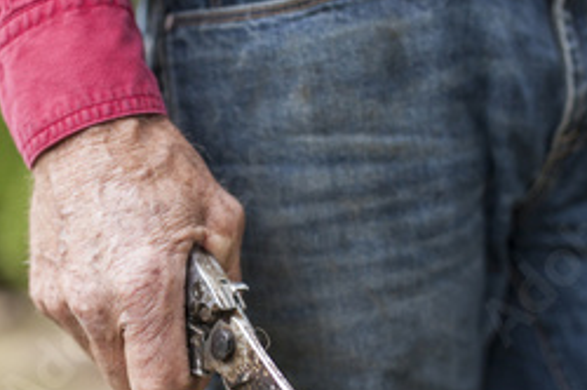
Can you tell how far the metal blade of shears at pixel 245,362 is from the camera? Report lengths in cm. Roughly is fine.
82 centimetres
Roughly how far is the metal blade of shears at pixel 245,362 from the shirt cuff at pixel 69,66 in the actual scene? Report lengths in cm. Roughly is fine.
21 centimetres
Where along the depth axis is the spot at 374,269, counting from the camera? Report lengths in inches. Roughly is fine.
37 inches
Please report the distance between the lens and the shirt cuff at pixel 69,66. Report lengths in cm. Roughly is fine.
87 centimetres
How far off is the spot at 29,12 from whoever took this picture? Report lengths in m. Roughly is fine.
0.89 metres
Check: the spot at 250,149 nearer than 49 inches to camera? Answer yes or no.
yes
